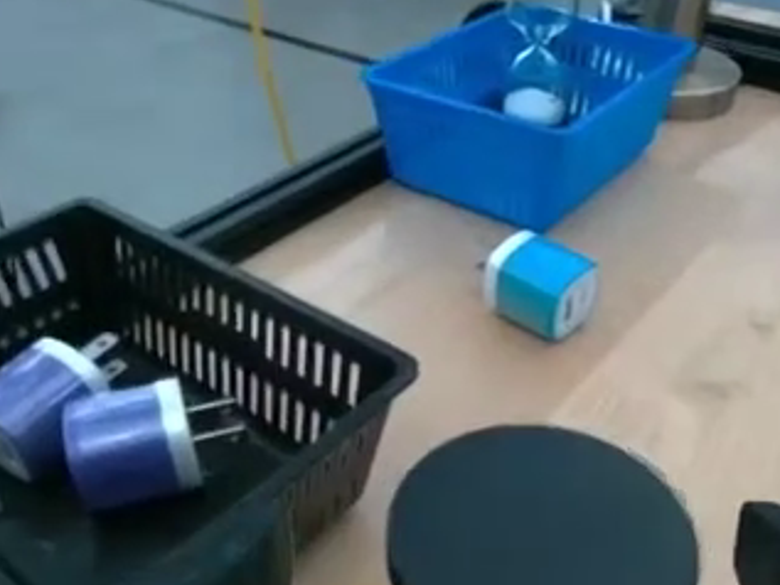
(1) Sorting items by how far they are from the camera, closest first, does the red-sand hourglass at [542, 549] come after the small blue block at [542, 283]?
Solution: No.
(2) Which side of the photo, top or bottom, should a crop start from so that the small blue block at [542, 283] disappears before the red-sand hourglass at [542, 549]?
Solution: Top.
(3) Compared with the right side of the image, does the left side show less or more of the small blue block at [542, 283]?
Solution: Less.
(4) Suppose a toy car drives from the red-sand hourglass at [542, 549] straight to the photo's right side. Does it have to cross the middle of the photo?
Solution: No.
